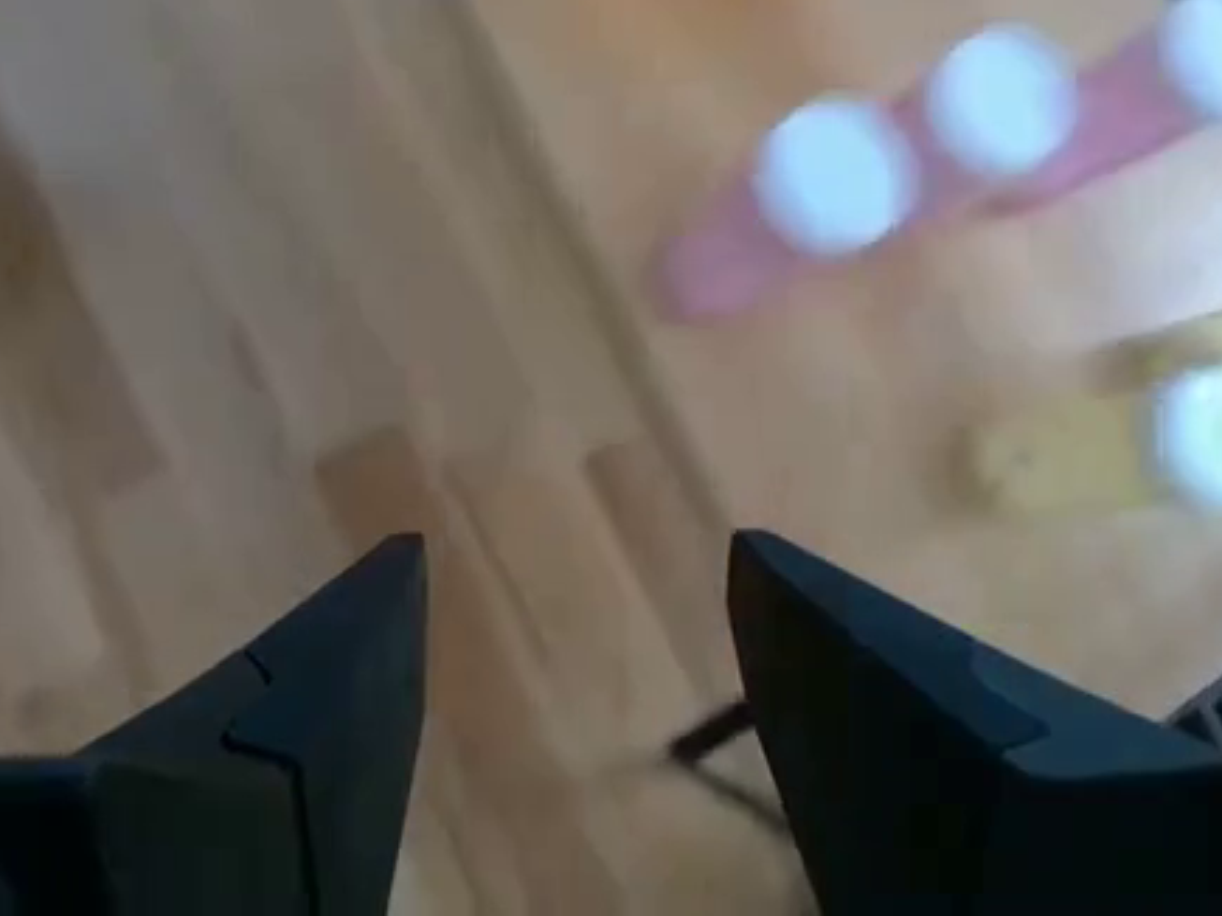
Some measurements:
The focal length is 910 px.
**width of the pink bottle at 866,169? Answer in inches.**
It's about 1.0 inches across.

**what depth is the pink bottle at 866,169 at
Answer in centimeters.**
Close to 15.7 centimeters.

